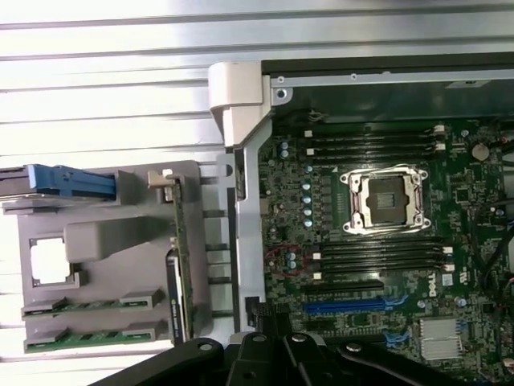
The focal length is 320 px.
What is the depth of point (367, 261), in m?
0.36
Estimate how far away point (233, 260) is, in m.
0.36
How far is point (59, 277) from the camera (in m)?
0.35
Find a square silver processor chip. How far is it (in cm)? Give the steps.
Location: (386, 203)
Edge pixels: (351, 202), (421, 197)
Apparent size = sqrt((421 - 351)**2 + (202 - 197)**2) = 70 px
Physical size ~ 8.2 cm
Depth = focal length * physical size / apparent size = 320 * 8.2 / 70 = 37.5 cm
